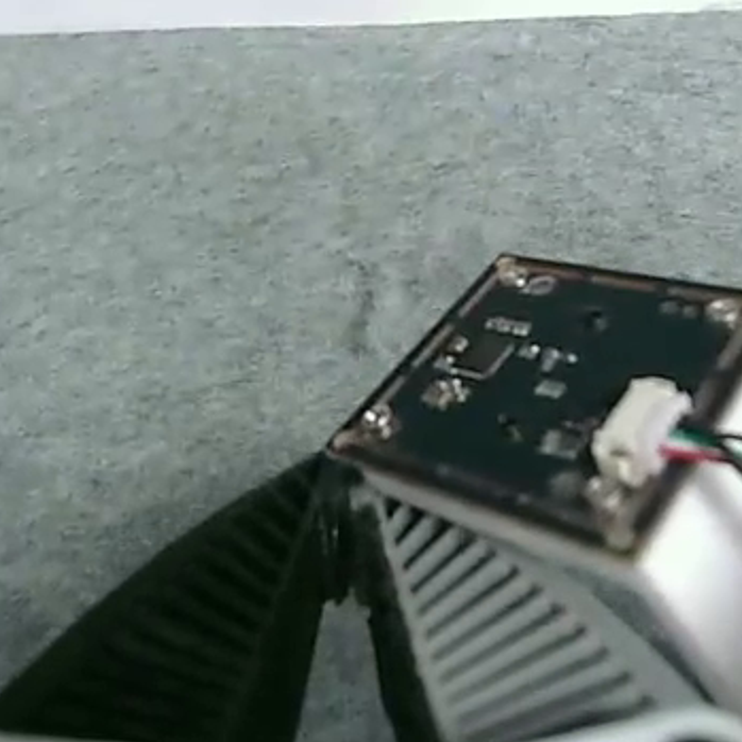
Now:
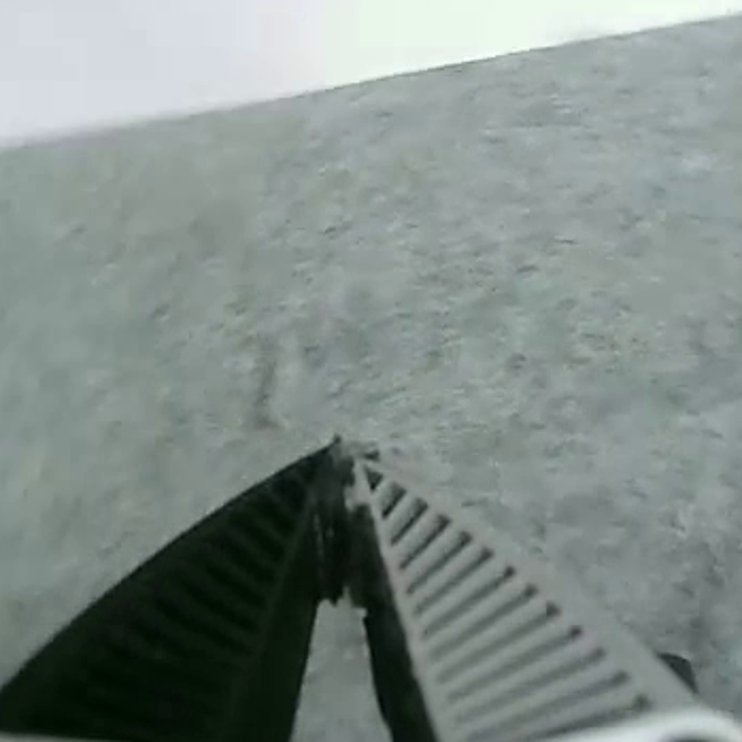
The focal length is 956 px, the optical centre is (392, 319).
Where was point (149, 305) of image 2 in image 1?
[250, 213]
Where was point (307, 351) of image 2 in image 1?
[409, 284]
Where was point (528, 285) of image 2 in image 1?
[642, 254]
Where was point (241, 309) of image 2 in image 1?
[344, 231]
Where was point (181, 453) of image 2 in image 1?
[272, 366]
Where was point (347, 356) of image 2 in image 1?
[449, 295]
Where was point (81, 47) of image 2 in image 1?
out of view
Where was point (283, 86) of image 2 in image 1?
[405, 11]
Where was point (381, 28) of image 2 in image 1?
out of view
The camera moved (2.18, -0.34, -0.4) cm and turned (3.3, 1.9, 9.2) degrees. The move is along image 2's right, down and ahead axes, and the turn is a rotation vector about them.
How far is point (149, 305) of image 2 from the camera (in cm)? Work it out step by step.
Same point in image 1: (250, 213)
Lens distortion: small
Without the rotation = (250, 213) rotated by (-3.3, -1.9, -9.2) degrees = (207, 294)
Parallax in x = 207 - 149 = 58 px
Pixels from centre = 207 - 392 = -185 px
Depth = (focal length × move right - pixels from centre × move ahead) / parallax = (956 × 2.18 - (-185) × (-0.4)) / 58 = (2084.08 - 74) / 58 = 2010.08 / 58 = 34.7 cm
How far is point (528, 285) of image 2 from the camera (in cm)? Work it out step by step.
Same point in image 1: (642, 254)
Lens distortion: small
Without the rotation = (642, 254) rotated by (-3.3, -1.9, -9.2) degrees = (599, 273)
Parallax in x = 599 - 528 = 71 px
Pixels from centre = 599 - 392 = 207 px
Depth = (focal length × move right - pixels from centre × move ahead) / parallax = (956 × 2.18 - 207 × (-0.4)) / 71 = (2084.08 - (-82.8)) / 71 = 2166.88 / 71 = 30.5 cm
